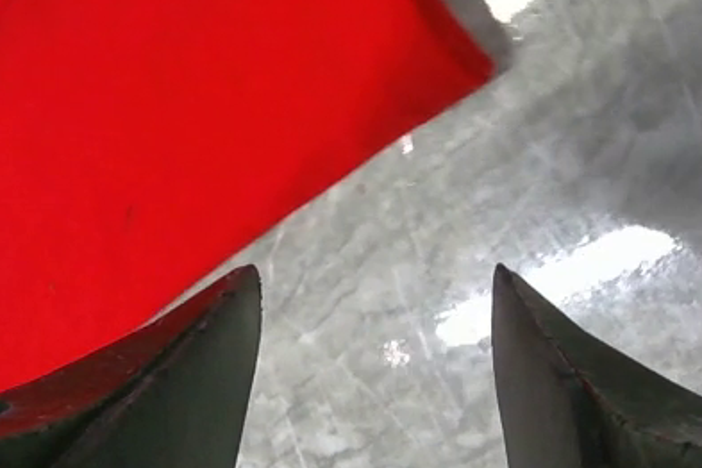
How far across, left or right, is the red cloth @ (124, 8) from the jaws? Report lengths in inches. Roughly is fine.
3 in left.

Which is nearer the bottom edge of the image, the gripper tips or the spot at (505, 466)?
The spot at (505, 466).

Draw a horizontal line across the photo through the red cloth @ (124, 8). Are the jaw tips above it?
Nope.

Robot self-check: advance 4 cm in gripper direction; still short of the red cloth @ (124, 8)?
Yep.

